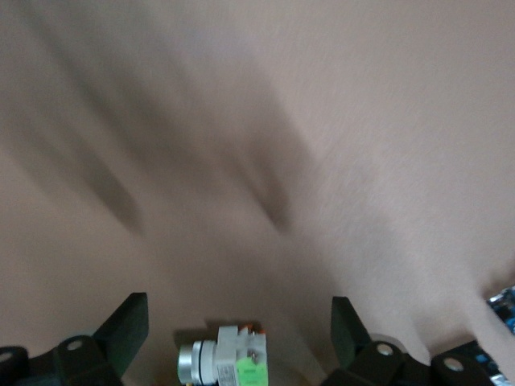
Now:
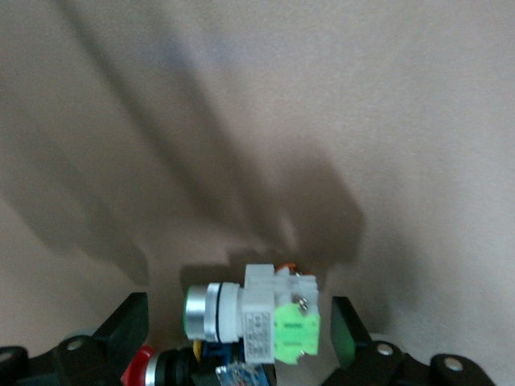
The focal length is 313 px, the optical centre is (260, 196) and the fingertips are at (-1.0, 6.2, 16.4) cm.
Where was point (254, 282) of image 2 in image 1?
[223, 342]
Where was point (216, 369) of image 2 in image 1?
out of view
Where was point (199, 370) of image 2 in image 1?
out of view
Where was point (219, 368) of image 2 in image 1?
out of view
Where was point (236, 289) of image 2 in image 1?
[212, 347]
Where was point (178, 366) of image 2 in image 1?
out of view
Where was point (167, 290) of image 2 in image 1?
[165, 347]
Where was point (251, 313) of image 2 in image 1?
[220, 365]
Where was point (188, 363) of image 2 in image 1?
out of view
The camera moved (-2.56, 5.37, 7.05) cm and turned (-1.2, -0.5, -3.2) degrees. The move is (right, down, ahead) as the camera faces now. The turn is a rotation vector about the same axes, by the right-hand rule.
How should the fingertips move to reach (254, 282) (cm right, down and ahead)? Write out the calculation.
Same point in image 1: (223, 342)
Lens distortion: small
Corrected for the turn = (223, 342) rotated by (1.2, 0.5, 3.2) degrees = (218, 332)
Disparity in y = 332 - 282 = 50 px
Pixels from centre = 332 - 196 = 136 px
Depth = (focal length * move down - pixels from centre * move ahead) / disparity = (313 * 5.37 - 136 * 7.05) / 50 = (1680.81 - 958.8) / 50 = 722.01 / 50 = 14.4 cm
Right of the camera = (x - centre x) * depth / focal length = (254 - 260) * 14.4 / 313 = -0.3 cm
Down from the camera = (y - centre y) * depth / focal length = (282 - 196) * 14.4 / 313 = 4.0 cm
From the fingertips = (right, down, depth) - fingertips = (-0.3, 4.0, 14.4) - (-1.0, 6.2, 16.4) = (0.7, -2.2, -2.0) cm
If I closed now, would that point be between the fingertips? no
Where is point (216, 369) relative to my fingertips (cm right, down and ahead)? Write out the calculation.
Same point in image 1: out of view, so can't triangulate
Depth ~ 15.2 cm
Right of the camera = (x - centre x) * depth / focal length = (216 - 260) * 15.2 / 313 = -2.1 cm
Down from the camera = (y - centre y) * depth / focal length = (369 - 196) * 15.2 / 313 = 8.4 cm
From the fingertips = (right, down, depth) - fingertips = (-2.1, 8.4, 15.2) - (-1.0, 6.2, 16.4) = (-1.1, 2.2, -1.2) cm
If I closed now, would that point be between the fingertips? no
